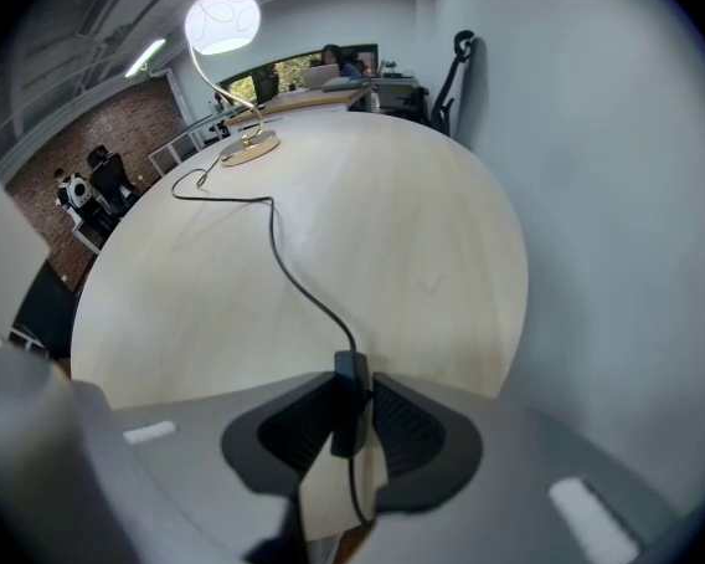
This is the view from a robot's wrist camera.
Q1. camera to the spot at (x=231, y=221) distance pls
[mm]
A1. approx. 224mm

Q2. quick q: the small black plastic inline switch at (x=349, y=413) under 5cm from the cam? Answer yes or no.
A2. no

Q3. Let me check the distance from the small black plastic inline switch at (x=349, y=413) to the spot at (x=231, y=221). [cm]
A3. approx. 26.0cm

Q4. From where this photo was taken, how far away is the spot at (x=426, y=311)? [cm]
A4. approx. 13.6cm

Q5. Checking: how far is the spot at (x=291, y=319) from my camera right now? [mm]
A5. approx. 143mm

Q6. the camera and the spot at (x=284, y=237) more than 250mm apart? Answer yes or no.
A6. no

